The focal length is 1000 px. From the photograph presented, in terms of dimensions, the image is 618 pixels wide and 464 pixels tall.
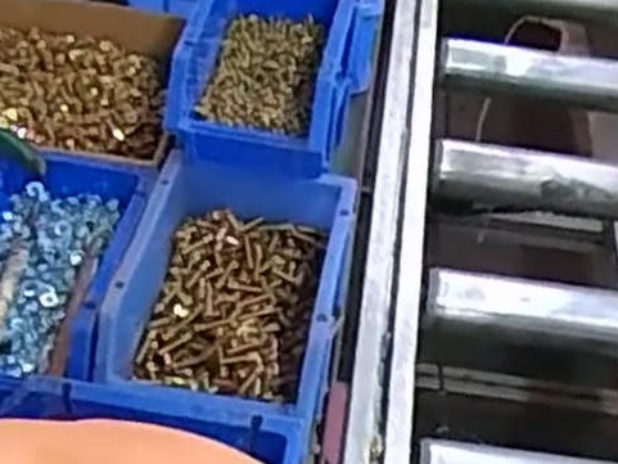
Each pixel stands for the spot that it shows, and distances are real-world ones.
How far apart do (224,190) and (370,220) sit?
0.142m

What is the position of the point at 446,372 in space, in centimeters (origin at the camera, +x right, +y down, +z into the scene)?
(19.4, 19.7, 140.3)

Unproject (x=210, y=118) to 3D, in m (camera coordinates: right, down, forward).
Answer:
(-0.063, -0.072, 0.646)

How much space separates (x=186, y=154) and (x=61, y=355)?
144 millimetres

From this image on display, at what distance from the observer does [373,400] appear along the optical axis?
63.6cm

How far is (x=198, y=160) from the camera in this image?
2.053ft

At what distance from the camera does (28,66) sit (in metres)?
0.744

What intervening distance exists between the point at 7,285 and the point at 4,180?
82 mm

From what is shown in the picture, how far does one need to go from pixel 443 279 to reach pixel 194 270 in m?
0.195

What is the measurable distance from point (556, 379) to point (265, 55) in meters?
0.872

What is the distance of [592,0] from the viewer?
105.7 centimetres

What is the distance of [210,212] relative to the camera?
649mm

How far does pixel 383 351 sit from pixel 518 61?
0.382 metres

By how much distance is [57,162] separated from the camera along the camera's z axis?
24.90 inches

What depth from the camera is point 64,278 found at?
61.1 centimetres

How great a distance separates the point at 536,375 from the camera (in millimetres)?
1415

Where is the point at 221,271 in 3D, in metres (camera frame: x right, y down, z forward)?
(-0.055, 0.025, 0.635)

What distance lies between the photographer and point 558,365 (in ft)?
4.619
